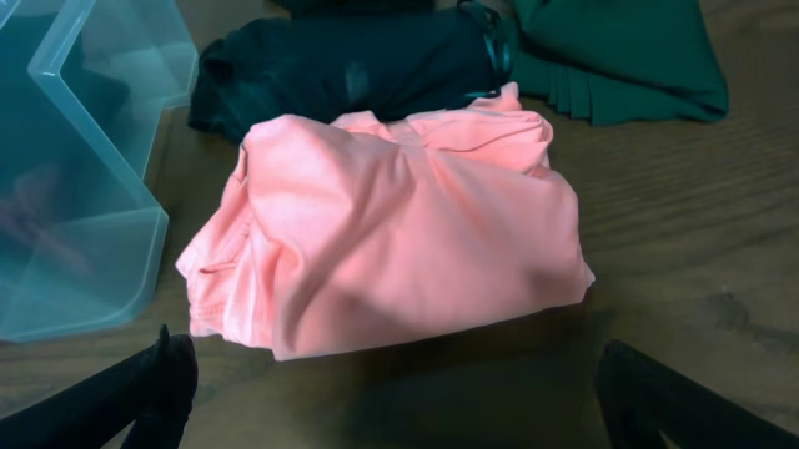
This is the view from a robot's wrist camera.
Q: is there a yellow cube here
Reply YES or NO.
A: NO
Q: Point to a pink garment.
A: [388, 225]
